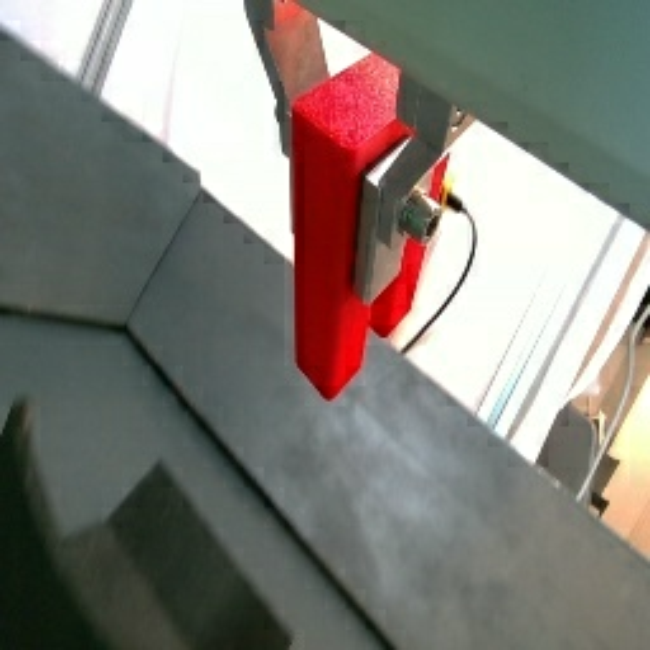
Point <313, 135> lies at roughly 11.4 cm from the camera.
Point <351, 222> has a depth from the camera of 12.0 cm.
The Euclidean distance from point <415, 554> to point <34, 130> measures 46.9 cm.
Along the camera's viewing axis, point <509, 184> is 53.4 cm out.
